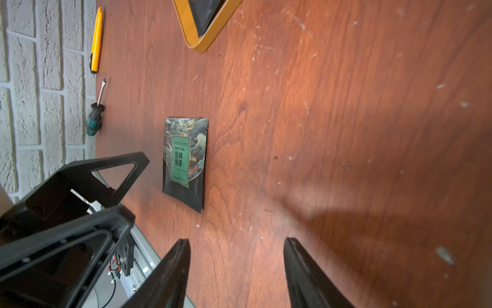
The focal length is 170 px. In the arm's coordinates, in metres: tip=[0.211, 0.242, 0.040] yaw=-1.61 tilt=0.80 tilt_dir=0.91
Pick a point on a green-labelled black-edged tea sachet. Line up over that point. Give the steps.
Green-labelled black-edged tea sachet: pixel (185, 132)
Spot straight below the gripper: (271, 226)
Gap right in the image ≈ -0.104 m
Gap up in the image ≈ 0.066 m
Image right, in the arm's axes = (cos(yaw), sin(yaw)) = (cos(-1.61), sin(-1.61)) = (-0.039, -0.999)
Image up, in the arm's axes = (-sin(yaw), cos(yaw)) = (0.999, -0.039)
Move = gap right × image right + gap up × image up = -0.104 × (-0.039, -0.999) + 0.066 × (0.999, -0.039) = (0.070, 0.101) m
Target = tip + move = (0.211, 0.242) + (0.070, 0.101) = (0.281, 0.343) m
Length of the move = √(0.070² + 0.101²) = 0.123 m
Lined up before moving (within 0.02 m)? 0.123 ≥ 0.02, so no
